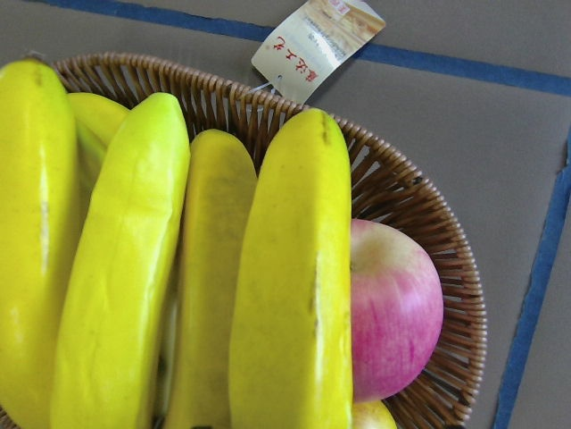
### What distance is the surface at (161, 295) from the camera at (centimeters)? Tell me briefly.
About 15.9 cm from the camera.

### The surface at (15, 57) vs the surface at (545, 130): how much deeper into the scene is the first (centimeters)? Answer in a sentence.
My estimate is 5.1 cm.

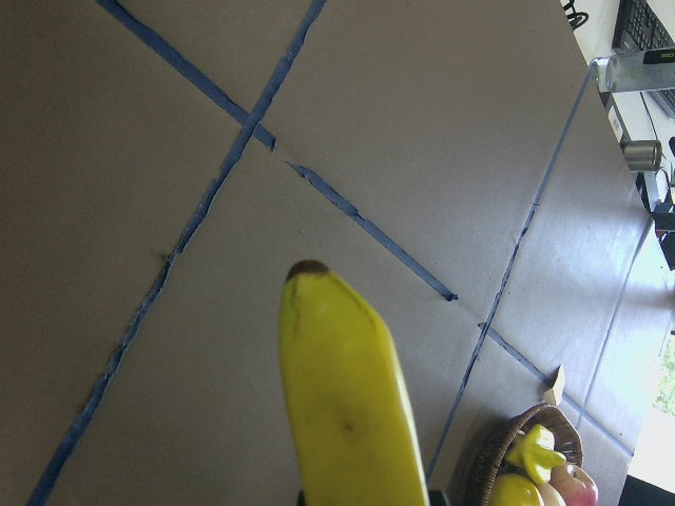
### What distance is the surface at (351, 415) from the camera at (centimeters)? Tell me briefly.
About 13.1 cm from the camera.

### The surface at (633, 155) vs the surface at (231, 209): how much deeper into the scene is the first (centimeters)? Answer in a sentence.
My estimate is 53.3 cm.

